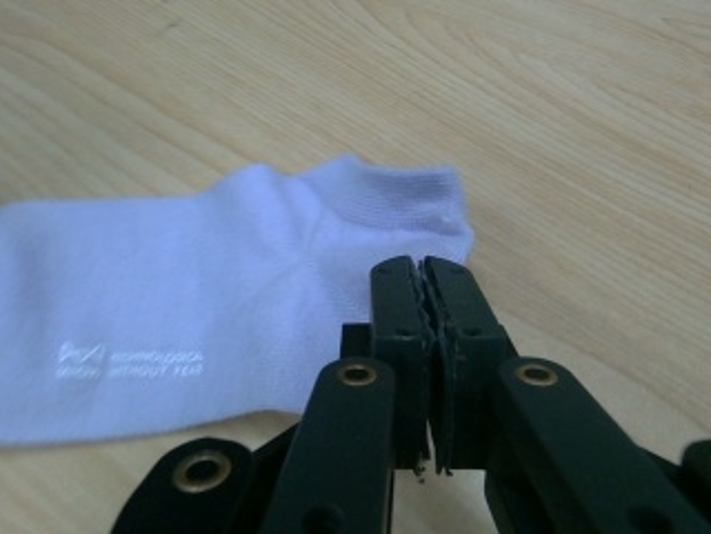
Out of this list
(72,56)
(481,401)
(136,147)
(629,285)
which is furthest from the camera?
(72,56)

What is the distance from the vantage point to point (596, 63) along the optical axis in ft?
0.593

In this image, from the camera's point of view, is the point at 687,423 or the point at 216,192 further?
the point at 216,192

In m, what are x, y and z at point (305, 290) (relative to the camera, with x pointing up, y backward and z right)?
(-0.006, -0.123, -0.013)

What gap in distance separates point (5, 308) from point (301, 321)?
3.39 inches

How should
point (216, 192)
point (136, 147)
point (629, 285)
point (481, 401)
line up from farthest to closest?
point (136, 147) → point (216, 192) → point (629, 285) → point (481, 401)

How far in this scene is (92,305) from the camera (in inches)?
5.54

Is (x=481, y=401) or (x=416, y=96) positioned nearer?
(x=481, y=401)

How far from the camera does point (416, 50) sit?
0.199 meters

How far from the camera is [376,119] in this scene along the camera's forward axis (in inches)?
7.17

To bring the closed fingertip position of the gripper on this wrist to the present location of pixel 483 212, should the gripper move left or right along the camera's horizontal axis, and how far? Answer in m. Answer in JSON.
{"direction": "right", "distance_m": 0.028}

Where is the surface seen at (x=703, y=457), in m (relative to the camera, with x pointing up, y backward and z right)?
(-0.023, -0.056, 0.042)

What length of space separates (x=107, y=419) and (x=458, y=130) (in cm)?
14.1

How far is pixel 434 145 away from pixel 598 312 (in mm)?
79

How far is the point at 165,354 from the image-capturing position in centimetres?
12.4

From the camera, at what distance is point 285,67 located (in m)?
0.205

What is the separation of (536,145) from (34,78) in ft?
0.732

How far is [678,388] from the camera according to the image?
4.66 inches

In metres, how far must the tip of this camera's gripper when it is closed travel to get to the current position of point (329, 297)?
0.022

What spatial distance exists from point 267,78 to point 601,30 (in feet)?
0.451

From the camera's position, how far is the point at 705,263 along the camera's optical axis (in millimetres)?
134

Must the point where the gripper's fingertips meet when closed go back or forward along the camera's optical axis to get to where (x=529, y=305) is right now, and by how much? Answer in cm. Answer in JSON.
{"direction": "forward", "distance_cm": 2.4}

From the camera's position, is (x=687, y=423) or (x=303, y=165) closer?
(x=687, y=423)

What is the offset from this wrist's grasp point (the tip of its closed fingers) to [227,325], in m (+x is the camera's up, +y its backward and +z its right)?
(-0.009, -0.013, -0.046)

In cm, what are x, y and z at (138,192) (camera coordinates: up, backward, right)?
(2.7, -18.0, -7.9)

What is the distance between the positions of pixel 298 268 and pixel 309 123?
78 mm

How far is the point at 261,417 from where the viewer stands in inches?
4.40
